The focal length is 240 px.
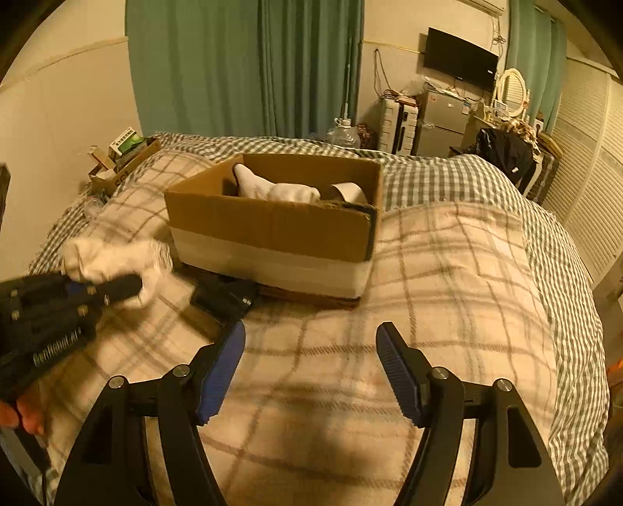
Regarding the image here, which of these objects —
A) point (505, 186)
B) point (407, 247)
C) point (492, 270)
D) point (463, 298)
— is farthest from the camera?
point (505, 186)

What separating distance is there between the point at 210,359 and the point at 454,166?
0.489 m

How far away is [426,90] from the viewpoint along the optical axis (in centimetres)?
137.6

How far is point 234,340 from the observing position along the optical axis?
10.0cm

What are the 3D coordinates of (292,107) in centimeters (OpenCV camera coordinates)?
(-18.3, -151.4, 201.8)

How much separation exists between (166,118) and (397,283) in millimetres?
1264

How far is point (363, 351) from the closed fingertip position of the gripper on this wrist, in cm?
6.5

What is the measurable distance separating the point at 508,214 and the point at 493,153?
3.659 ft

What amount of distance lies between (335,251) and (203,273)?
158 mm

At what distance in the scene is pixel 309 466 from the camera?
0.314 ft

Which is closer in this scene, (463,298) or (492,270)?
(463,298)

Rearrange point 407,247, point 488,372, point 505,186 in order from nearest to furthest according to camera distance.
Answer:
point 488,372 < point 407,247 < point 505,186

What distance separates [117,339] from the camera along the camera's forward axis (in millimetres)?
161

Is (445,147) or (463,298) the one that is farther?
(445,147)

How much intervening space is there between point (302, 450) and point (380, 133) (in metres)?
2.063

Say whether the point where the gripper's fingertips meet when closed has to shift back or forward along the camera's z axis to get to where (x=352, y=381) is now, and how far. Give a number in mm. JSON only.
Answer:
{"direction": "forward", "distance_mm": 22}

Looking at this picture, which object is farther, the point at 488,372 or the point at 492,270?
the point at 492,270

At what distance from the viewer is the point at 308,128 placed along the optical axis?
2168 mm

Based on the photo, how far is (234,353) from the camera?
3.84 inches

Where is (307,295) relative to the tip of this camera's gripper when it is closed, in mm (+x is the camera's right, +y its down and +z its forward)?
(-5, -3, 103)

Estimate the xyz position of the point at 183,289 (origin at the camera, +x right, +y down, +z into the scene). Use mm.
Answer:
(-141, 31, 236)

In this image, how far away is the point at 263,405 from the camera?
142 millimetres

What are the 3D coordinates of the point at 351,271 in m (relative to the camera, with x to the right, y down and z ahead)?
(0.035, 0.009, 0.205)

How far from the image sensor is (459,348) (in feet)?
0.471

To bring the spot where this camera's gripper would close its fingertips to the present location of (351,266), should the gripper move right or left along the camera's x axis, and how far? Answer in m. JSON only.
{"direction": "right", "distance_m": 0.033}

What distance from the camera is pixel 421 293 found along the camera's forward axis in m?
0.204

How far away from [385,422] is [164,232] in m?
0.324
